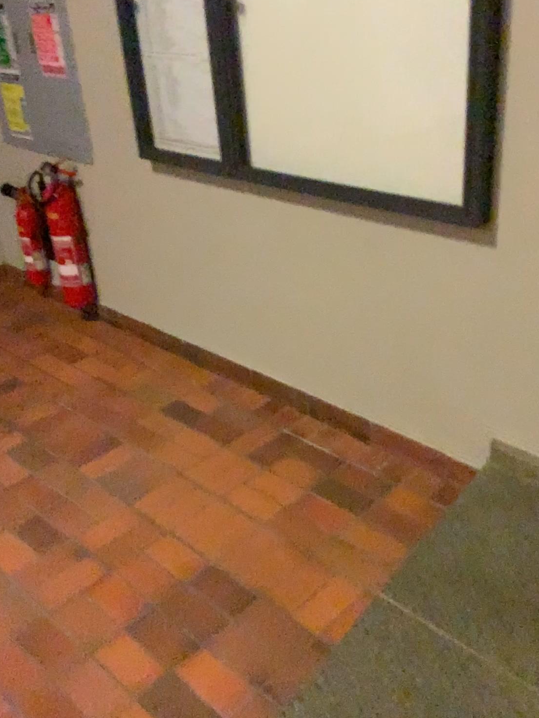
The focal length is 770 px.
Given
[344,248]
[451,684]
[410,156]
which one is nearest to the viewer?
[451,684]

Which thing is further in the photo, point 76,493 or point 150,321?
point 150,321

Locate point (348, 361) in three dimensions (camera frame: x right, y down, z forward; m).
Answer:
(0.27, 0.01, 2.62)

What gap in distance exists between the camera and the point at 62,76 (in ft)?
10.7

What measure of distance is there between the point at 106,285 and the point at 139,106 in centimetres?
101

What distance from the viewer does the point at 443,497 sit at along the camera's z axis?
2403 millimetres

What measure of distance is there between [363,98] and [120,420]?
151 centimetres

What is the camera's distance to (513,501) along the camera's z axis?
2.12 m

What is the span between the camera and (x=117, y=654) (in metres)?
1.97

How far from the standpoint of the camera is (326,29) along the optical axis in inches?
84.1

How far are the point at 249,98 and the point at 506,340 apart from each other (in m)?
1.13

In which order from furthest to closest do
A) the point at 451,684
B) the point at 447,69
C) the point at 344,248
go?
1. the point at 344,248
2. the point at 447,69
3. the point at 451,684

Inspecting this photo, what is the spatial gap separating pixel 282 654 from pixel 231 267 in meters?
1.46

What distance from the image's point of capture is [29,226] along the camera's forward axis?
3768 millimetres

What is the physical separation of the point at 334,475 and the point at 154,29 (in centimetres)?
167

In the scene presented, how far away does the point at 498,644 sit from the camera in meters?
1.70

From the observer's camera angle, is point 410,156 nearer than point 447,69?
No

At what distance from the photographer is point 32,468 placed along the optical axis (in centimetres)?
272

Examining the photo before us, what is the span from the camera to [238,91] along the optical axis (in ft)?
8.07

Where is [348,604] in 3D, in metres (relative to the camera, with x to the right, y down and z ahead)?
(0.21, 0.64, 2.04)

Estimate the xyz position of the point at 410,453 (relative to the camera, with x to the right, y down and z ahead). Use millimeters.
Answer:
(468, 313, 2547)

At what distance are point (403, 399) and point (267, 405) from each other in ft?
2.10
